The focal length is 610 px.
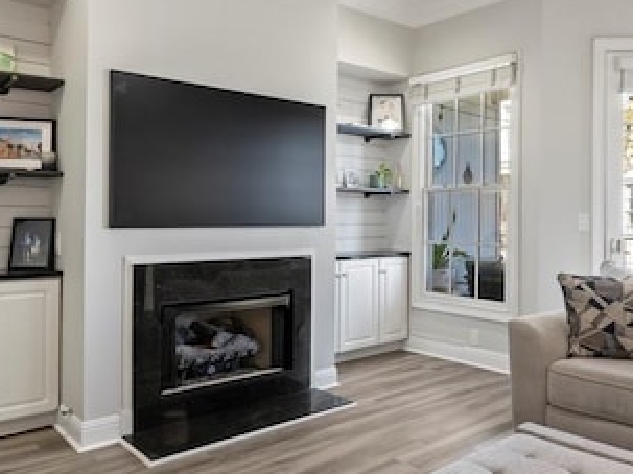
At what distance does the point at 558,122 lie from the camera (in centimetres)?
418

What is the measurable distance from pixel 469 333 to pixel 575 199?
131 centimetres

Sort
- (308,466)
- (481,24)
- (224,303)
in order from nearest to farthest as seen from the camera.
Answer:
(308,466) < (224,303) < (481,24)

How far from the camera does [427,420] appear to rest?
342 centimetres

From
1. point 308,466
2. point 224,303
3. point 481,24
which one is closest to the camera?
point 308,466

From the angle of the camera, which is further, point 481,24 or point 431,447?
point 481,24

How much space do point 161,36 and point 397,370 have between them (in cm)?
279

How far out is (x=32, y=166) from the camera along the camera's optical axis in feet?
10.7

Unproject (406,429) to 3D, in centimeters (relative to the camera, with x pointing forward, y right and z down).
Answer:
(329, 50, 105)

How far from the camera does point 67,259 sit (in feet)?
10.7

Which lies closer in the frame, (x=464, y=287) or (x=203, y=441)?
(x=203, y=441)

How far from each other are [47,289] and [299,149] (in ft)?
5.46

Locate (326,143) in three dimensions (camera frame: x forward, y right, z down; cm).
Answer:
(402, 8, -62)

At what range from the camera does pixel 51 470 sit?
2.81 metres

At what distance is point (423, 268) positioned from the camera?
510cm

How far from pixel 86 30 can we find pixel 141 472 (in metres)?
2.15

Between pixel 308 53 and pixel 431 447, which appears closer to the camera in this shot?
pixel 431 447

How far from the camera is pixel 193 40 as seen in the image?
135 inches

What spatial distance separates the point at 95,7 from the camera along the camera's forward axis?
3.08m

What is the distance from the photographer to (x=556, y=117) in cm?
418

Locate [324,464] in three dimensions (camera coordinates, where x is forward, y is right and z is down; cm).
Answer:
(285, 5, 107)

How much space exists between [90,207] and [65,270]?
428 mm

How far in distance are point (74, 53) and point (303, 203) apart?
1.56m
